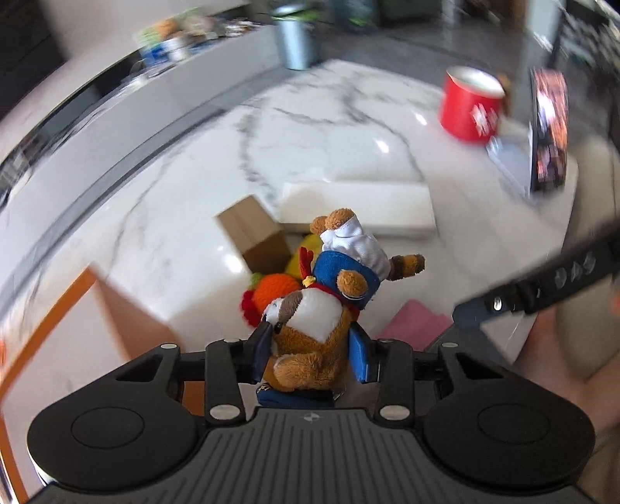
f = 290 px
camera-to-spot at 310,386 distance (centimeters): 12.6
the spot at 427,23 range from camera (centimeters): 217.9
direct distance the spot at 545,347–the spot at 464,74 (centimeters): 36.9
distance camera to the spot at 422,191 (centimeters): 27.2
